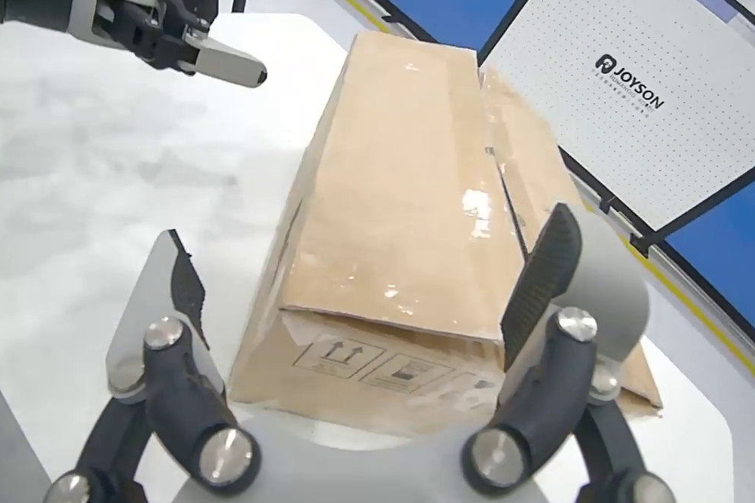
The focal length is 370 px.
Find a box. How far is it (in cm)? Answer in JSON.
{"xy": [394, 266], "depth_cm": 18.8}
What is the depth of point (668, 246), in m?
2.114
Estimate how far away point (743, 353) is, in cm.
194.7
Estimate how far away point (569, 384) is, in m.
0.069
